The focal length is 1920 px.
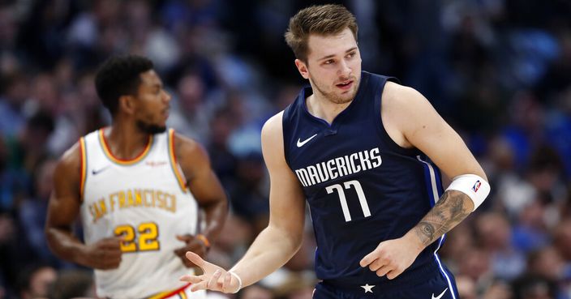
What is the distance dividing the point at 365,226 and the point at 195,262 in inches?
41.6

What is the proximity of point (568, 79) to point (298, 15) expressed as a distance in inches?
832

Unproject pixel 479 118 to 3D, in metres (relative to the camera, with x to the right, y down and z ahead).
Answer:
(3.06, -0.48, 30.25)

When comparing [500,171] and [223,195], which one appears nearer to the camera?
[223,195]

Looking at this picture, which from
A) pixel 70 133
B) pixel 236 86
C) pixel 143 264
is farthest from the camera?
pixel 236 86

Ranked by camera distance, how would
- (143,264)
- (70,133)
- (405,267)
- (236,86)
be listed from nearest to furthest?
1. (405,267)
2. (143,264)
3. (70,133)
4. (236,86)

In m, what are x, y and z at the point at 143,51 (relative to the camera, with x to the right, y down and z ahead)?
(-1.91, -1.32, 25.80)

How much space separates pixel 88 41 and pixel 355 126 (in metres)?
15.4

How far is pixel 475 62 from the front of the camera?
3184cm

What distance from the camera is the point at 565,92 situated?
1253 inches

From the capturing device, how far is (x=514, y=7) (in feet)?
114

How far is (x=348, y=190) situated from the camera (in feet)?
37.1

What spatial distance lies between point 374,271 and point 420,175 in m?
0.75

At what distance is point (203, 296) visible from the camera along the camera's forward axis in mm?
14078

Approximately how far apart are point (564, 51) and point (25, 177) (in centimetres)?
1278

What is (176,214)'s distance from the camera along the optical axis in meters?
14.1

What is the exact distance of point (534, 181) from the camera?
27203mm

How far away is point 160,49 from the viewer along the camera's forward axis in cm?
2722

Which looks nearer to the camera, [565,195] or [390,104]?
[390,104]

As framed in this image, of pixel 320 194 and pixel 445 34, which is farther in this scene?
pixel 445 34

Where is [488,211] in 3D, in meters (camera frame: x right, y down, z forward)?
(2.77, 0.84, 26.19)

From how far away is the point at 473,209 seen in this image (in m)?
11.0

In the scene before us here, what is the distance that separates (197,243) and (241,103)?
44.3 ft
